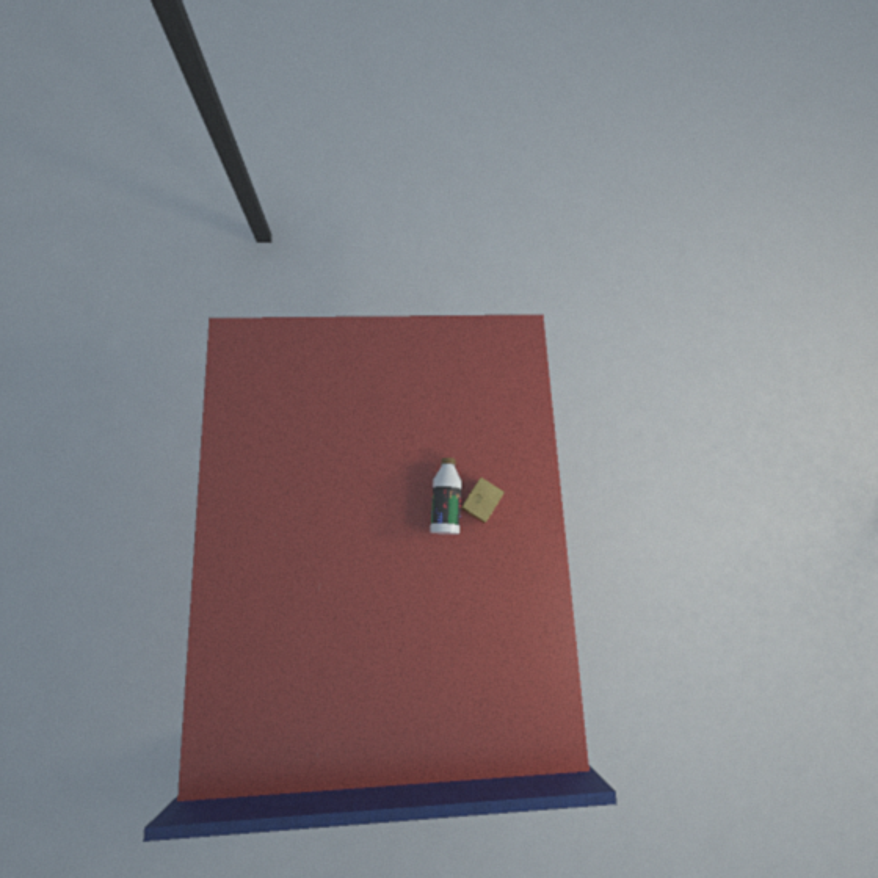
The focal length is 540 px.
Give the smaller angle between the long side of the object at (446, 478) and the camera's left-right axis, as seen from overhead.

87 deg.

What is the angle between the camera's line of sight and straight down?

15 deg.

